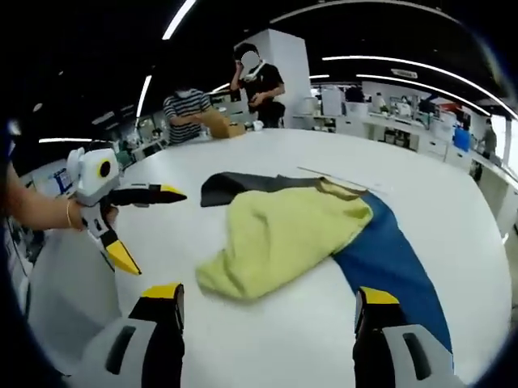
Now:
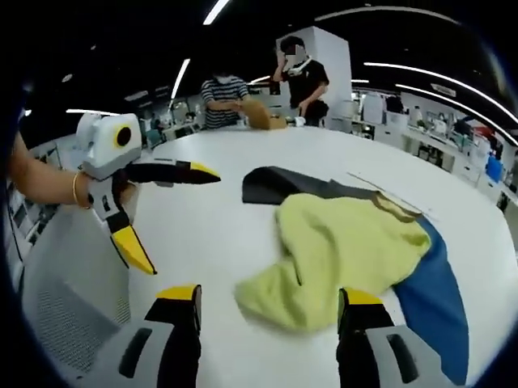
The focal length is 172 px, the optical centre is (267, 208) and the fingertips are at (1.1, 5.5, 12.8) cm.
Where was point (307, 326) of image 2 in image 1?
[249, 294]
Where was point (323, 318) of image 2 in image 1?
[262, 288]
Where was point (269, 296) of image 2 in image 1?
[220, 275]
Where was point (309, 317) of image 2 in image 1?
[249, 286]
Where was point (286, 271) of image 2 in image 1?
[231, 254]
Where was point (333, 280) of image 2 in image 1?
[269, 257]
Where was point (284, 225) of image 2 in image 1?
[231, 220]
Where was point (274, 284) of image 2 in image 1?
[223, 265]
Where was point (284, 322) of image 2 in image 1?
[232, 293]
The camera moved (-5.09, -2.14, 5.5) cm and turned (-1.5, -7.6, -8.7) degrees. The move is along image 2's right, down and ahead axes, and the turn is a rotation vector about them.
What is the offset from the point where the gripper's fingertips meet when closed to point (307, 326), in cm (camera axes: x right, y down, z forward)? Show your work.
Same point in image 1: (249, 294)
Lens distortion: too large to triangulate
Depth by eye ≈ 13.5 cm
Right of the camera ≈ 4.0 cm
Down from the camera ≈ 11.5 cm
Offset = (right, down, depth) - fingertips = (4.0, 11.5, 13.5) - (1.1, 5.5, 12.8) = (2.9, 6.0, 0.7) cm
Would closing now pinch that exact spot? no
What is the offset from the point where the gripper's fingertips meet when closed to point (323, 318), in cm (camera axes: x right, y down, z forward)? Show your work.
Same point in image 1: (262, 288)
Lens distortion: too large to triangulate
Depth by eye ≈ 13.9 cm
Right of the camera ≈ 5.6 cm
Down from the camera ≈ 11.1 cm
Offset = (right, down, depth) - fingertips = (5.6, 11.1, 13.9) - (1.1, 5.5, 12.8) = (4.5, 5.6, 1.1) cm
Would closing now pinch that exact spot? no
